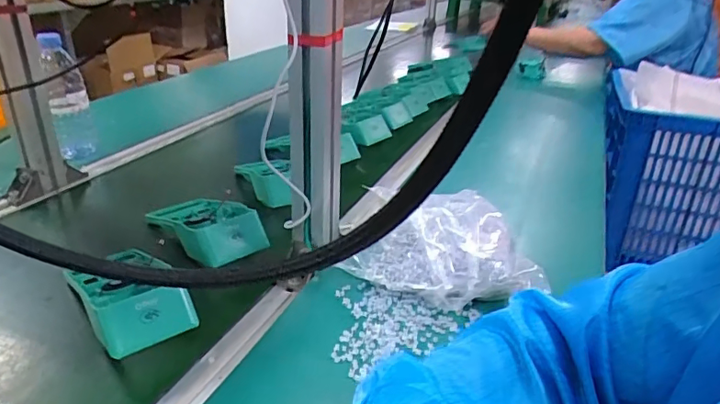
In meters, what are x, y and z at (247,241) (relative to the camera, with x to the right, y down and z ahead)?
(-0.130, 0.045, 0.600)

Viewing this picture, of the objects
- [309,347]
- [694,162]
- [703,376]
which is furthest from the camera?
[694,162]

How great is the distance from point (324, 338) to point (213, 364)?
0.10m

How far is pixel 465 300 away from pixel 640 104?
81.9 cm

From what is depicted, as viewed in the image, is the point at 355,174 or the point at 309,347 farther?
the point at 355,174

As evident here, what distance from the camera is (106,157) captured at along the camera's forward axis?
89.9cm

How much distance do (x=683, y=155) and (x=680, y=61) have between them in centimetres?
64.5

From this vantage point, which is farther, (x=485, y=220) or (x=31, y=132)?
(x=31, y=132)

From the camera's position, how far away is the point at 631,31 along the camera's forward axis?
1.54 meters

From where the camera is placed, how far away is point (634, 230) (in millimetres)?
1150

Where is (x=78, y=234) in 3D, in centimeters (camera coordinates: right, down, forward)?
(-40.5, 4.7, 74.7)

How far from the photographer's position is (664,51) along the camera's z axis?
5.078 feet

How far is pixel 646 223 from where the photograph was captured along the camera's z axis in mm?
1142

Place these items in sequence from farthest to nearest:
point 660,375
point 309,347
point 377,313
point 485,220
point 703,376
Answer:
point 485,220
point 377,313
point 309,347
point 660,375
point 703,376

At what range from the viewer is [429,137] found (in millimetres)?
1050

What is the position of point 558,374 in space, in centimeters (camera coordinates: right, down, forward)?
(12.1, 10.5, 31.5)

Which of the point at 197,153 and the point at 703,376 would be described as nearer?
the point at 703,376

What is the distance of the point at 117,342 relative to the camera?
44.6cm

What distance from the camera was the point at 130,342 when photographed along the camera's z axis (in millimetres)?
452

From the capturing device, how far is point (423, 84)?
124.1 cm

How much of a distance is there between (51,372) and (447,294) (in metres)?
0.38

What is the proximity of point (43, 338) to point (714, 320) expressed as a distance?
53.9 centimetres

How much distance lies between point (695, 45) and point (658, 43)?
0.341 ft
